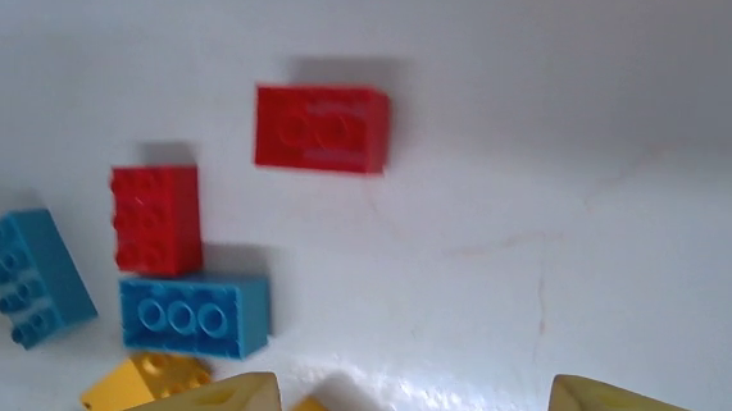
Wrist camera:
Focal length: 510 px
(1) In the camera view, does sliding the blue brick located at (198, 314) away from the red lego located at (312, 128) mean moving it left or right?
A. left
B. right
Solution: A.
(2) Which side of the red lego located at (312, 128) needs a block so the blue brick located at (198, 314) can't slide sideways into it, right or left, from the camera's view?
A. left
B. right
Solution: A.
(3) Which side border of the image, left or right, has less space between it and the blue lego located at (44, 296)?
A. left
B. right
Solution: A.
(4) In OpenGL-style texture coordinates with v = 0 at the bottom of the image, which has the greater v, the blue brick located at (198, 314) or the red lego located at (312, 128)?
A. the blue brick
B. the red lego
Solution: B.
